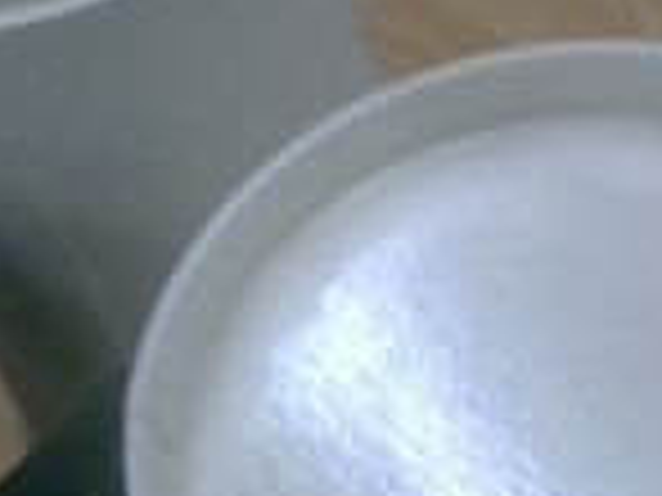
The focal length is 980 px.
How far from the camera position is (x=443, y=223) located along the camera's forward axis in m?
0.09

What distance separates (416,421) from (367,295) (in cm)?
1.2

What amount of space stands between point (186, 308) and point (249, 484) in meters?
0.01

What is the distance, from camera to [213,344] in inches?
3.24

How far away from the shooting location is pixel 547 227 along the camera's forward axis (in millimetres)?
83

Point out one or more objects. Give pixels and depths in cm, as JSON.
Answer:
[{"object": "top cup", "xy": [619, 462], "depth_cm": 7.0}]

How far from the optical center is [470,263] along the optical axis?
0.08m

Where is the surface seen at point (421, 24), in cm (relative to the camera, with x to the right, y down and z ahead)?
(4.4, -10.3, 46.8)

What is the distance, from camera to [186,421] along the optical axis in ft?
0.26

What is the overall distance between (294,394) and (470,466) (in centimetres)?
1.6

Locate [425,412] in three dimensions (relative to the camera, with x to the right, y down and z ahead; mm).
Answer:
(7, 13, 76)

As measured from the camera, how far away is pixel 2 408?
378mm

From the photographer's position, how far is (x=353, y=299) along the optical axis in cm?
8.3

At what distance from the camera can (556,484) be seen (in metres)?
0.07
